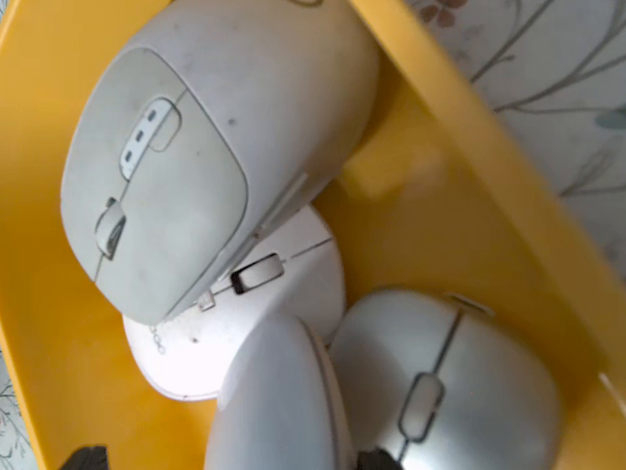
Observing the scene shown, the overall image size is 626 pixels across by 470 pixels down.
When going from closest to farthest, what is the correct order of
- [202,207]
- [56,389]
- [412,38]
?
1. [412,38]
2. [202,207]
3. [56,389]

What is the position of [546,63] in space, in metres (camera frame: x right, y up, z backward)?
(0.056, 0.040, -0.122)

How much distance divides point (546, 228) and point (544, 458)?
72mm

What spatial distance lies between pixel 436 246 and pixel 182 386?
3.58 inches

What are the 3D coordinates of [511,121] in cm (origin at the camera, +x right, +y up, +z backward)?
(5.0, 2.8, -12.7)

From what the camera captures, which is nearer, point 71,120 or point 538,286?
point 538,286

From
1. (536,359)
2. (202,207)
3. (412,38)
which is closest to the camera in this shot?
(412,38)

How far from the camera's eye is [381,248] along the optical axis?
0.144 meters

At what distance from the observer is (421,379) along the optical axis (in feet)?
0.381

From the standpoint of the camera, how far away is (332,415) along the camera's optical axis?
9.9 centimetres

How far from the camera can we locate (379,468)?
9.1 cm

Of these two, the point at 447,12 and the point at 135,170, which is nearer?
the point at 135,170

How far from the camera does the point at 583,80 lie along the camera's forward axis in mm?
119

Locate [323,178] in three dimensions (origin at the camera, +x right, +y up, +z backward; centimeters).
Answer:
(0.2, 1.4, -12.3)

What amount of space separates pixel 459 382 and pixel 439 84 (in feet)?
0.235

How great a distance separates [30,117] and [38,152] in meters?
0.015

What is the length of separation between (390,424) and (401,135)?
0.073 m

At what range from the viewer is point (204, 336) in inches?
5.61

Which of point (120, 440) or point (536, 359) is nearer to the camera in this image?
point (536, 359)

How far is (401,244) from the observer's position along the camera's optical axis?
0.140 metres

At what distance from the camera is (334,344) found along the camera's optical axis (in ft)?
0.425

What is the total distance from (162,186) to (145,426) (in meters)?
0.105

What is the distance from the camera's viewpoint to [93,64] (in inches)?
6.21
